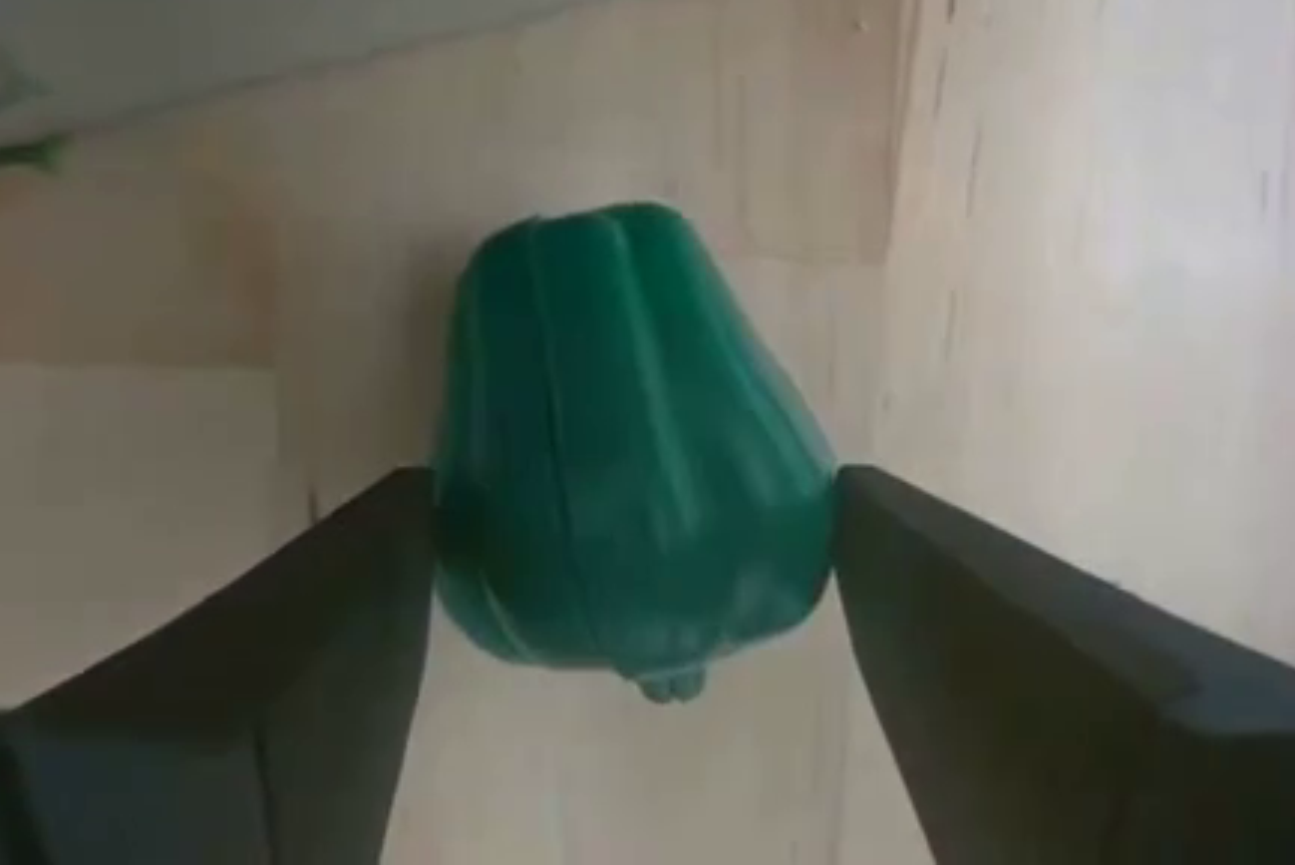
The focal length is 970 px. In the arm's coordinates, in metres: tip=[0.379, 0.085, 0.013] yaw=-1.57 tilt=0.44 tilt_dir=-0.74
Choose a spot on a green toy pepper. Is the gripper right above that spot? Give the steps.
Green toy pepper: pixel (632, 447)
Going straight down, the gripper lands at: (650, 497)
Offset right in the image: about -0.006 m
Offset up in the image: about 0.007 m
Image right, in the arm's axes = (cos(yaw), sin(yaw)) = (cos(-1.57), sin(-1.57)) = (0.001, -1.000)
Image up, in the arm's axes = (-sin(yaw), cos(yaw)) = (1.000, 0.001)
Move = offset right * image right + offset up * image up = -0.006 * (0.001, -1.000) + 0.007 * (1.000, 0.001) = (0.007, 0.006) m
Target = tip + move = (0.379, 0.085) + (0.007, 0.006) = (0.386, 0.091) m
Length of the move = sqrt(0.007^2 + 0.006^2) = 0.009 m
Lined up (within 0.02 m)? 0.009 < 0.02, so yes
